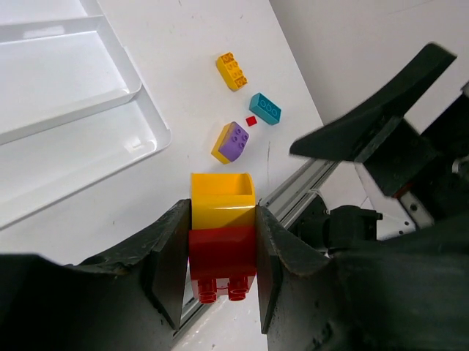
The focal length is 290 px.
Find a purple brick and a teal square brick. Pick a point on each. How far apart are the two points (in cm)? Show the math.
Purple brick: at (235, 140), depth ≈ 45.4 cm
Teal square brick: at (261, 106), depth ≈ 53.7 cm
Difference across the image ≈ 8.9 cm
Depth difference = 53.7 − 45.4 = 8.3 cm
Straight-line distance = √(difference across the image² + depth difference²) = √(8.9² + 8.3²) = 12.2 cm
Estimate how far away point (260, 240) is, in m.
0.12
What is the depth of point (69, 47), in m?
0.35
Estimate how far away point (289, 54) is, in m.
0.67
